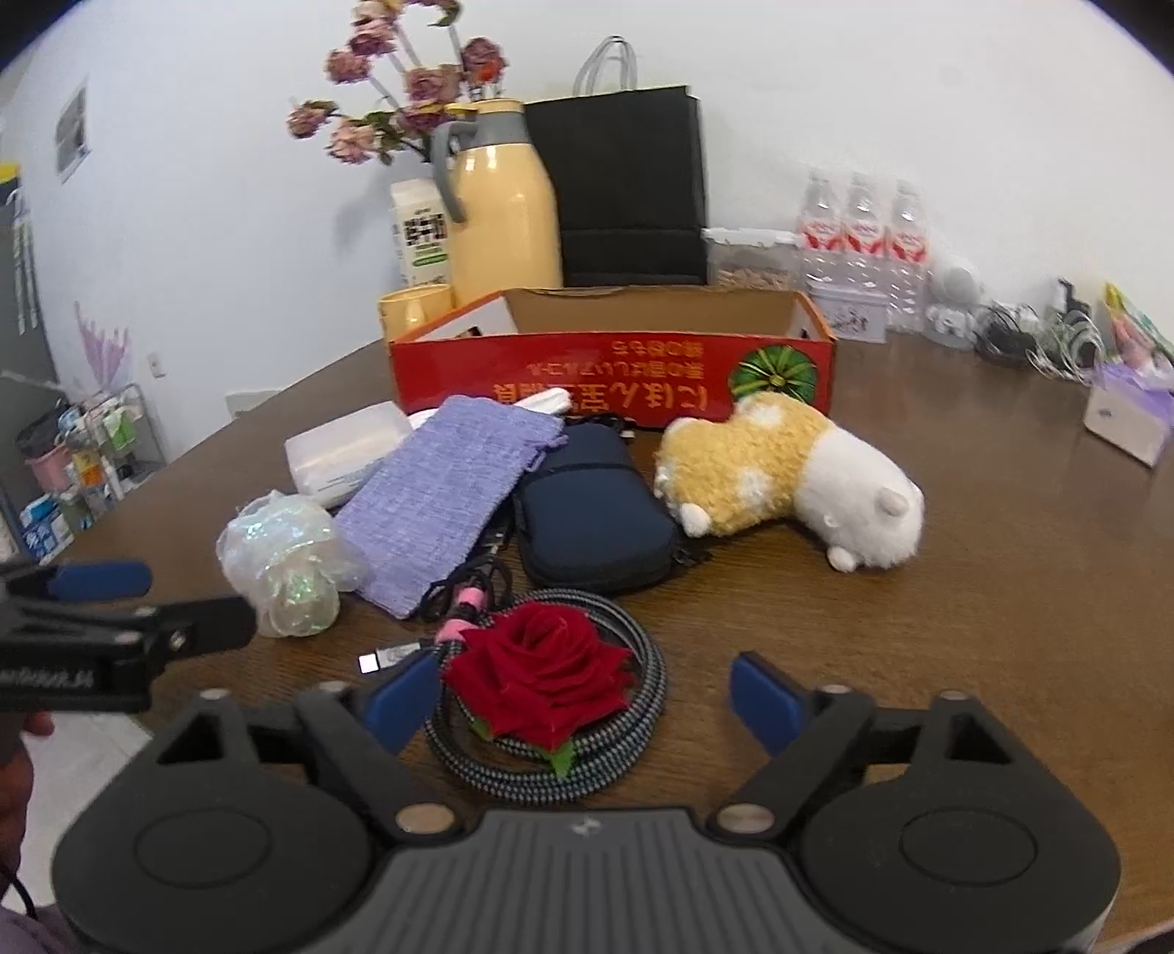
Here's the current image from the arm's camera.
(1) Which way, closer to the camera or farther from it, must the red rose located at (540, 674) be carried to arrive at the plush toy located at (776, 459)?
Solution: Farther
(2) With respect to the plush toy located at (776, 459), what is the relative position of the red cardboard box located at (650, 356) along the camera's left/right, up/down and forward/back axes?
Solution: Left 5.0 cm, up 8.1 cm and forward 9.7 cm
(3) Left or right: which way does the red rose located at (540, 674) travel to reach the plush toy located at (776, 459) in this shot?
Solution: Right
